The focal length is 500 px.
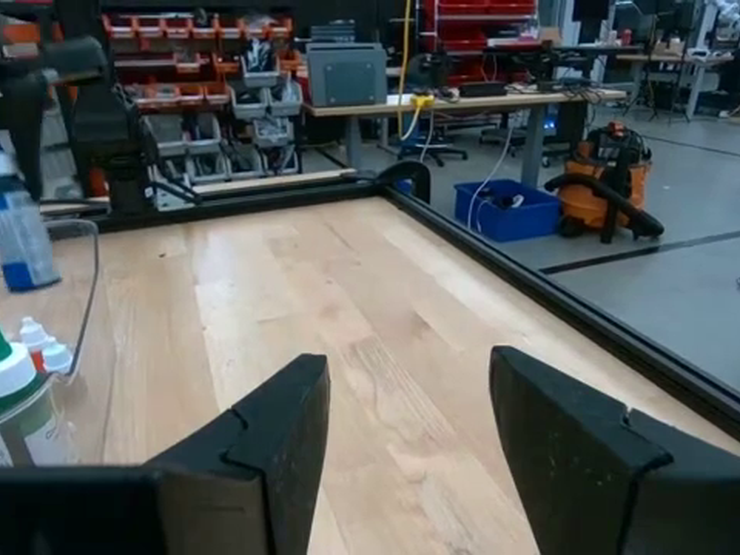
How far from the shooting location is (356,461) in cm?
30.0

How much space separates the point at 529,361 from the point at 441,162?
4.70 m

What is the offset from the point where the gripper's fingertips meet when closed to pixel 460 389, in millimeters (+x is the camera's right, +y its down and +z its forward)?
(56, 62, 252)

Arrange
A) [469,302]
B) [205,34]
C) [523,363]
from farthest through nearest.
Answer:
[205,34], [469,302], [523,363]

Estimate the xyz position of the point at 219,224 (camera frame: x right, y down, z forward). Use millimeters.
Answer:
(-215, -76, 708)

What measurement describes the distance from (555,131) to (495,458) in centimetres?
383.7

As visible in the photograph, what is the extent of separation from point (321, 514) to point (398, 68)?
2843mm

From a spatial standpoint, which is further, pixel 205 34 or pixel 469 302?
pixel 205 34

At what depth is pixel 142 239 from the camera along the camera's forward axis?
655 mm

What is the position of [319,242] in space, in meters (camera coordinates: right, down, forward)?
(-0.064, -0.044, 0.631)

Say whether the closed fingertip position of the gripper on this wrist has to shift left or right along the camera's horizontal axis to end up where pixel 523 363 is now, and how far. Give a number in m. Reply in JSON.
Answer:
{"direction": "right", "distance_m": 0.020}

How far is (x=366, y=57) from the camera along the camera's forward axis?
2475 millimetres

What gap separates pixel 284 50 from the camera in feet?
7.87

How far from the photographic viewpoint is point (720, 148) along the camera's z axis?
4.61m

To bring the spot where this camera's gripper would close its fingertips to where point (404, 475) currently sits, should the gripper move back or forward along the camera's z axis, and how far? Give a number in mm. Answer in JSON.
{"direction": "forward", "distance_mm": 180}

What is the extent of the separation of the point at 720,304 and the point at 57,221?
8.365 feet

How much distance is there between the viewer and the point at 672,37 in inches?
185.81

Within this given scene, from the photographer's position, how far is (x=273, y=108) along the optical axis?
2.39 metres

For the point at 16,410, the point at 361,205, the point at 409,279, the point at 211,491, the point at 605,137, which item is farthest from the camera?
the point at 605,137

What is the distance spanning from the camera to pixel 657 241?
2.92 m

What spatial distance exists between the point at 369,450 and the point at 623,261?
2748 mm

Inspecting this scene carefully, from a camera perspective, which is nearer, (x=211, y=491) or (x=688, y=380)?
(x=211, y=491)

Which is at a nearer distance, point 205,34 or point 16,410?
point 16,410

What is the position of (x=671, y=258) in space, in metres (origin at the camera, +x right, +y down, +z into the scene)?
(1.646, -0.105, 2.709)

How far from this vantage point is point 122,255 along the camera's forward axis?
606 millimetres

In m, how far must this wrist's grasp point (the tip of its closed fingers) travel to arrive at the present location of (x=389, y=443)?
0.22

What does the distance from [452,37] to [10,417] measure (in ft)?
16.95
